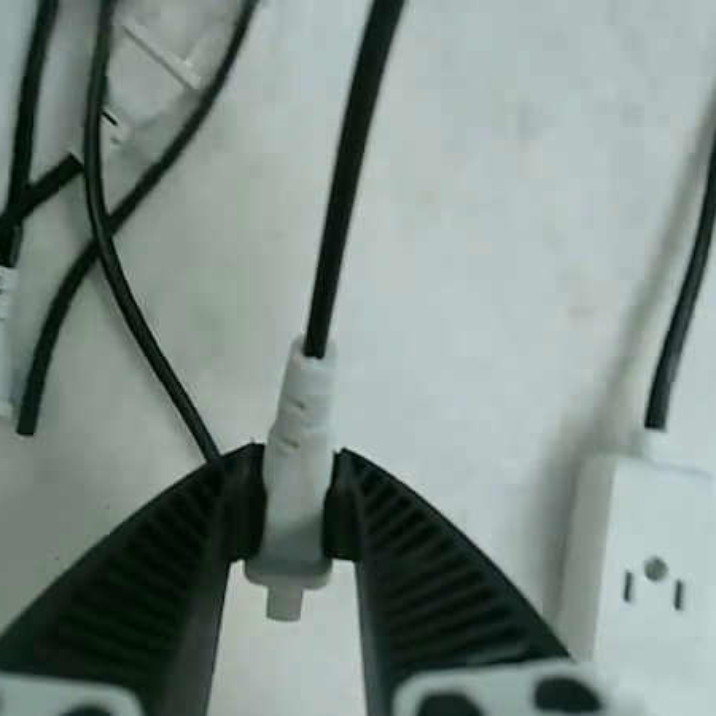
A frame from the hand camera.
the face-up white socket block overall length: 5.1 centimeters.
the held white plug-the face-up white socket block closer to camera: The held white plug.
